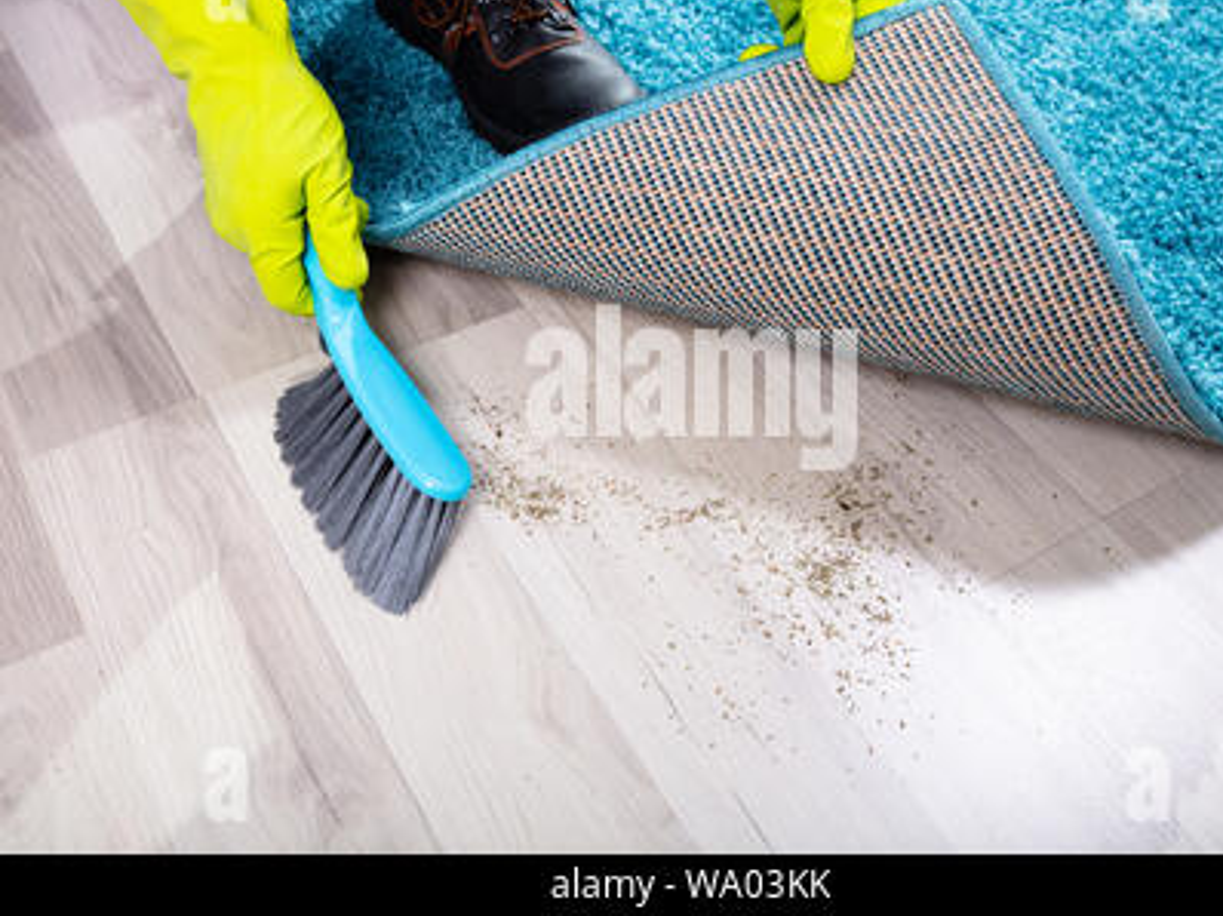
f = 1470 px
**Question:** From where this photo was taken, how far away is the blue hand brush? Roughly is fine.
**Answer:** approx. 95 cm

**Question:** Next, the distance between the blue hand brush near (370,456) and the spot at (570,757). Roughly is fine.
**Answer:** approx. 24 cm

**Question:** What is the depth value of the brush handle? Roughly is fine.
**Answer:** approx. 94 cm

